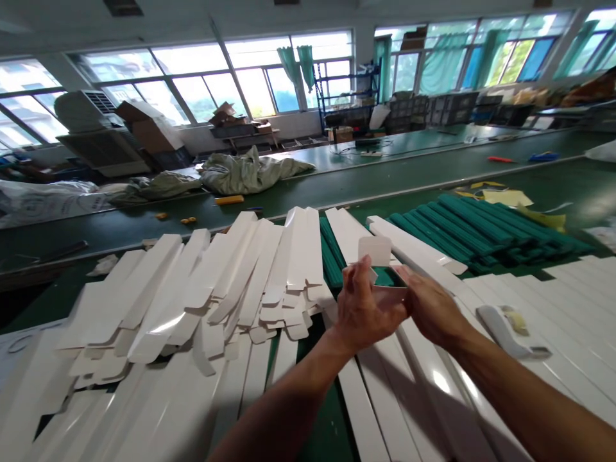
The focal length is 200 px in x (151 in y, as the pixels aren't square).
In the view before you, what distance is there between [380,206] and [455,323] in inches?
32.47

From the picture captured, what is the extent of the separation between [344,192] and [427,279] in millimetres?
1064

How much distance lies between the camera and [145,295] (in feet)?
1.703

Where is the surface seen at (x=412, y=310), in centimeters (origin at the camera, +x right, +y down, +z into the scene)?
(12.8, 12.8, 23.5)

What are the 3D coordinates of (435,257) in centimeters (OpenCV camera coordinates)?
(34.2, 9.2, 50.4)

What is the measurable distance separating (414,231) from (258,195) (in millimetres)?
1052

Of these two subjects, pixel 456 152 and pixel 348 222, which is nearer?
pixel 348 222

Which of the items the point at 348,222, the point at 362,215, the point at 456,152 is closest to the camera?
the point at 348,222

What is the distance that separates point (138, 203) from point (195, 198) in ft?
1.272

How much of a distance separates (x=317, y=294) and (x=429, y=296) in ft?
0.996

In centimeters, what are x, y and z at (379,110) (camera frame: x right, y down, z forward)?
(225.9, -507.2, 585.8)

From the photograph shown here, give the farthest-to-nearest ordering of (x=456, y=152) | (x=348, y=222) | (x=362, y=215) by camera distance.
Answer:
(x=456, y=152)
(x=362, y=215)
(x=348, y=222)

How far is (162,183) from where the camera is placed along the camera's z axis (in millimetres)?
1456

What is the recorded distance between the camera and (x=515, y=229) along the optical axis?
0.537 metres

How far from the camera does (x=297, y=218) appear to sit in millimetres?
624

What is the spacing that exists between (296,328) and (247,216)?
0.435 meters

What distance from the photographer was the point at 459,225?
0.613 meters

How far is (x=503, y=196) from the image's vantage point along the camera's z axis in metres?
0.915

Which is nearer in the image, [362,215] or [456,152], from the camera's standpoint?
[362,215]

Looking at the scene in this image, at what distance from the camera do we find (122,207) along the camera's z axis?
161.1cm

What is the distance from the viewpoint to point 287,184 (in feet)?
4.827

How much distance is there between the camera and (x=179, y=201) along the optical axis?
1.508m
